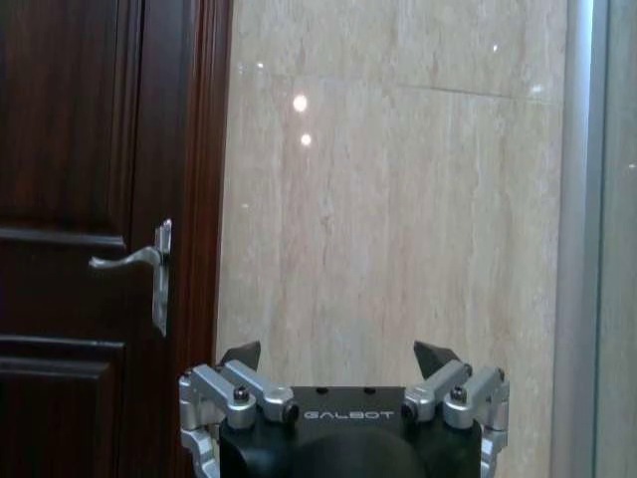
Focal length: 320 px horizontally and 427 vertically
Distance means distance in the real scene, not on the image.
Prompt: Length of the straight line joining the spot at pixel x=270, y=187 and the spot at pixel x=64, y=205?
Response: 384 mm

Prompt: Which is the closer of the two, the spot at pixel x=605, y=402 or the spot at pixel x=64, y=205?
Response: the spot at pixel x=605, y=402

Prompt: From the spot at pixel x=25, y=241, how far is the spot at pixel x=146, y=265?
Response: 212 mm

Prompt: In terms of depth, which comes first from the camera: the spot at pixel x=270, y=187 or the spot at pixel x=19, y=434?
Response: the spot at pixel x=270, y=187

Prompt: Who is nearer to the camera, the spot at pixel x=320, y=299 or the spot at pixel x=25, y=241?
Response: the spot at pixel x=320, y=299

